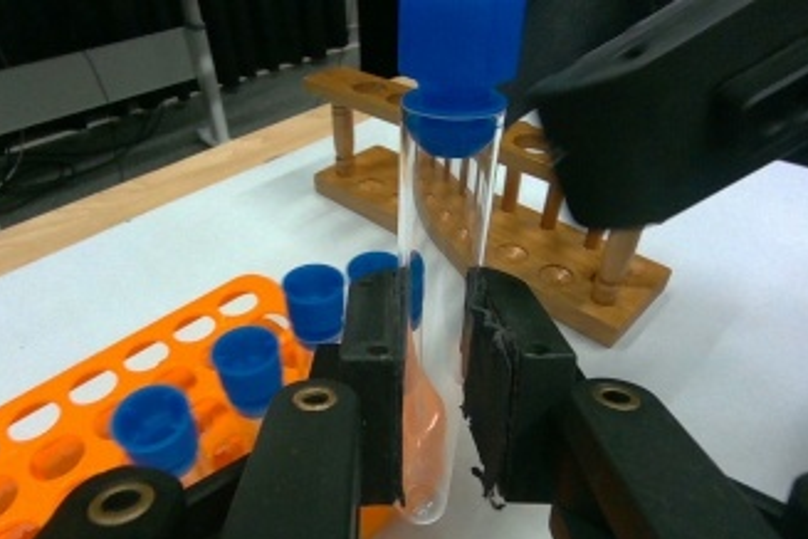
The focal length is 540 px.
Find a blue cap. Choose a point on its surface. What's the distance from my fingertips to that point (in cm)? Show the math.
Where the fingertips would meet: at (428, 333), depth ≈ 11.4 cm
Blue cap: at (151, 424), depth ≈ 11.3 cm
Forward = object depth - fingertip depth = 11.3 - 11.4 = -0.1 cm
Right of the fingertips ≈ -5.9 cm
Down from the fingertips ≈ 1.9 cm
Distance = √(forward² + right² + down²) = √((-0.1)² + (-5.9)² + 1.9²) = 6.2 cm
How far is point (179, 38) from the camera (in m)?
1.617
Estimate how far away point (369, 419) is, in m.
0.079
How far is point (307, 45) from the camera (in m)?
2.432
